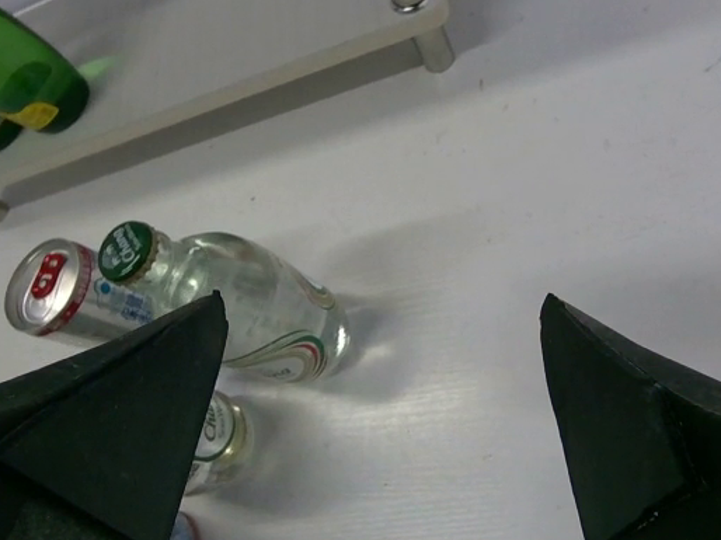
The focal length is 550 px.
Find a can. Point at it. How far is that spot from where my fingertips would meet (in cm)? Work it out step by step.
Where the fingertips would meet: pixel (380, 312), depth ≈ 14.9 cm
Can: pixel (59, 295), depth ≈ 27.8 cm
Ahead = object depth − fingertip depth = 27.8 − 14.9 = 12.9 cm
Right of the fingertips ≈ -16.8 cm
Down from the fingertips ≈ 0.8 cm
Total distance = √(ahead² + right² + down²) = √(12.9² + (-16.8)² + 0.8²) = 21.2 cm
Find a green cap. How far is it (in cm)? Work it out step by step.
Pixel: (125, 253)
Edge pixels: (111, 281), (141, 222)
Apparent size = √((141 − 111)² + (281 − 222)²) = 66 px
Real size ≈ 2.6 cm
Distance = focal length × real size / apparent size = 550 × 2.6 / 66 = 21.7 cm
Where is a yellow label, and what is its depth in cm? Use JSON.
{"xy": [38, 114], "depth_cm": 42.1}
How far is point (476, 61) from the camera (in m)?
0.409
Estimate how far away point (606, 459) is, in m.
0.101
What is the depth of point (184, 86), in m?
0.412
